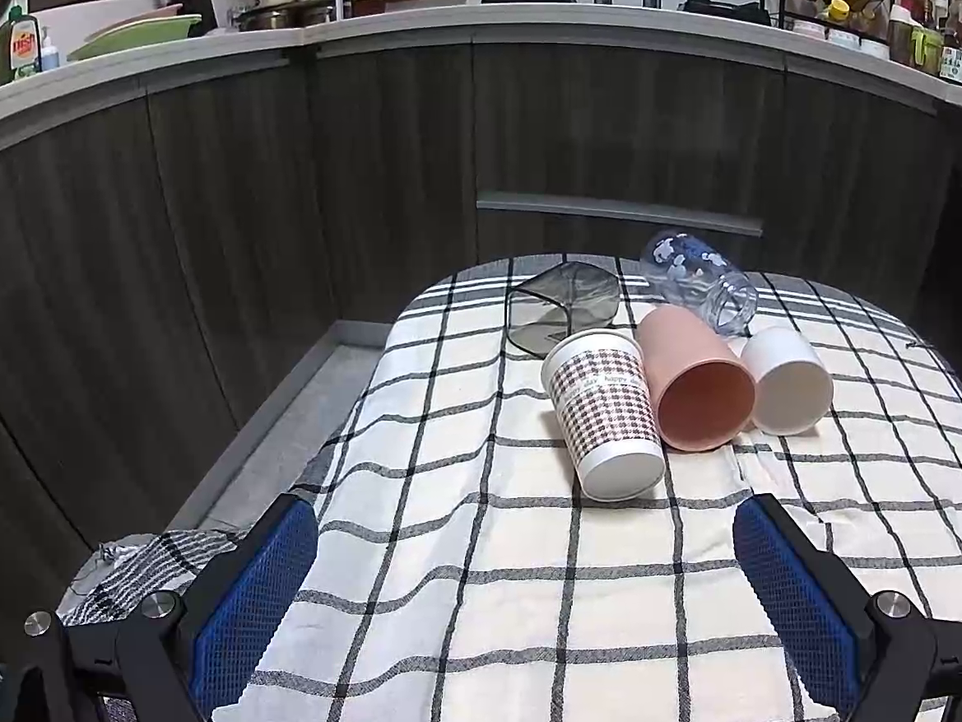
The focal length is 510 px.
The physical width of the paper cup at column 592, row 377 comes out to 2.2in.
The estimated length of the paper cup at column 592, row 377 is 4.3in.
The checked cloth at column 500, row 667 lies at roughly 8.2in from the camera.
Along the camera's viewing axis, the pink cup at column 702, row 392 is 13.6in out.
